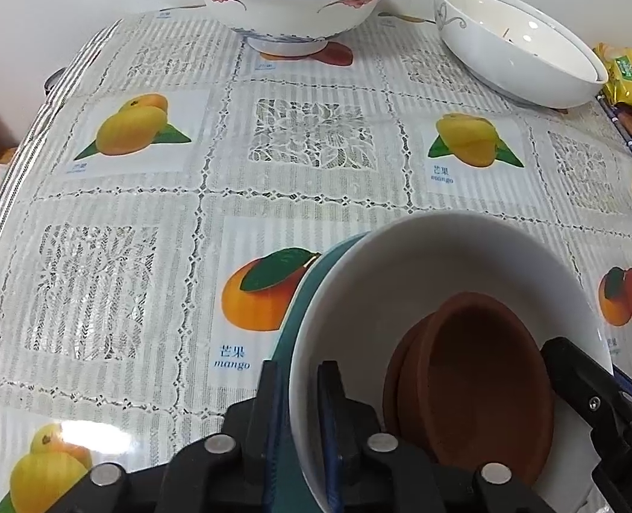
Prompt: Would you say the surface at (220, 161) sits under 100 millimetres away from the camera?
Response: no

Prompt: From the camera, how far is the surface at (233, 365)? Roughly is fine.
Response: 164 millimetres

Prompt: please estimate depth for the surface at (588, 338)
Roughly is fine.
Response: 111 millimetres

